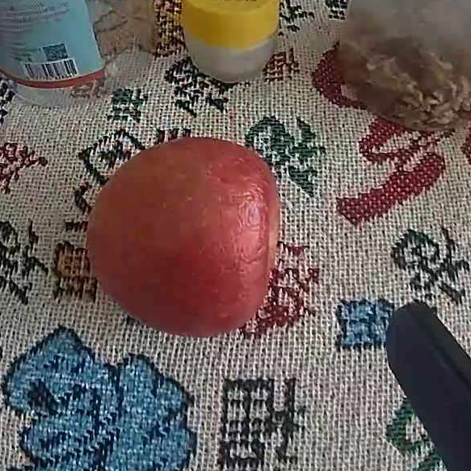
Question: What does the apple measure across? Tell me briefly.
Answer: The apple has a width of 2.2 in.

Question: what depth is the apple at
Tell me briefly.
Answer: Measured from the camera, the apple is 5.3 in away.

